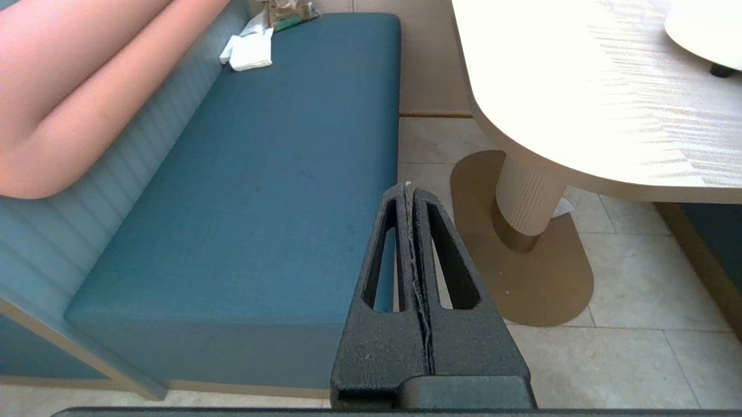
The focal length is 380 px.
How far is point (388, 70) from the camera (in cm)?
101.5
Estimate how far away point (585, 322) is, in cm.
101.4
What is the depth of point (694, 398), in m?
0.888
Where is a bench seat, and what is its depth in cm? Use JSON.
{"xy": [277, 173], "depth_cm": 73.6}
